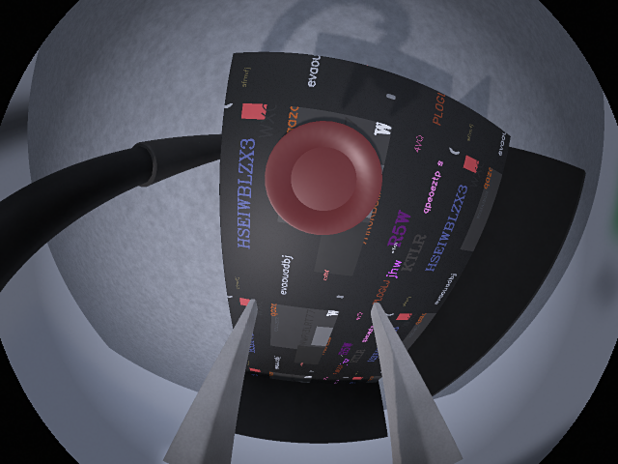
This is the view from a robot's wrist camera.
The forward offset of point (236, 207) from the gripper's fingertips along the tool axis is 24.1 cm.
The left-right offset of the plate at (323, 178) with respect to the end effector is 1.6 cm right.
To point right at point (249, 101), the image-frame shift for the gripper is up.
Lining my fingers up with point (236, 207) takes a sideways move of 13.4 cm left.
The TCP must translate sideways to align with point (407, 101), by 14.9 cm right.
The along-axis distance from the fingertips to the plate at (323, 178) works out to 23.7 cm.
